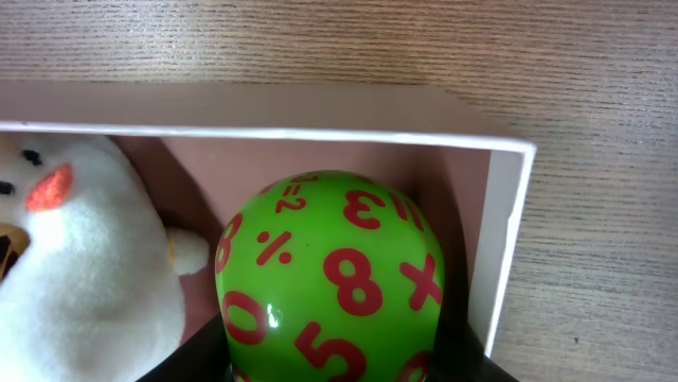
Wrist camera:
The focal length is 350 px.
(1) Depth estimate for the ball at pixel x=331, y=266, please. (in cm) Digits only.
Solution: 6.7
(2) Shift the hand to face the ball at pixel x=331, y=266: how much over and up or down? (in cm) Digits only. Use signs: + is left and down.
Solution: +0.1, -2.9
